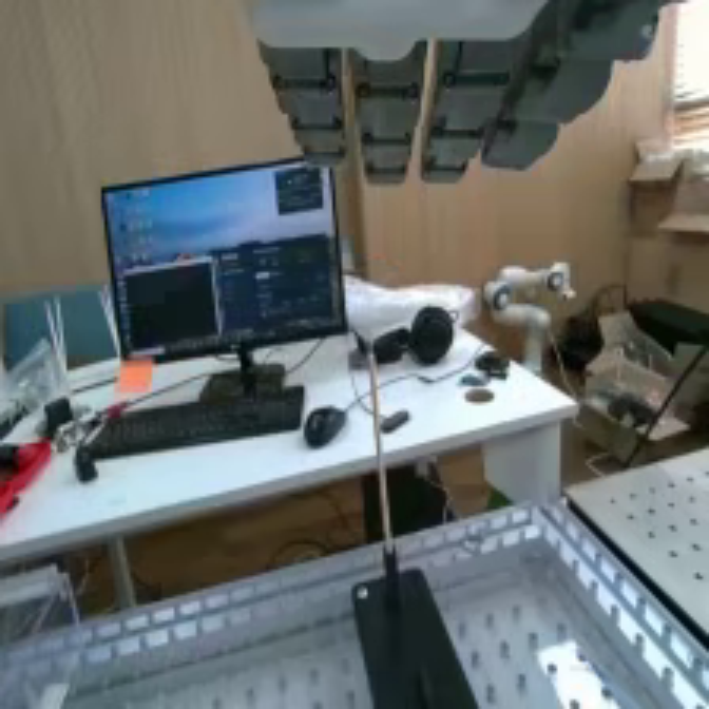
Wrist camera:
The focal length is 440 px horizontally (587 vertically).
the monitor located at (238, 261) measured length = 53.5 cm
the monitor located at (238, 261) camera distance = 101.8 cm
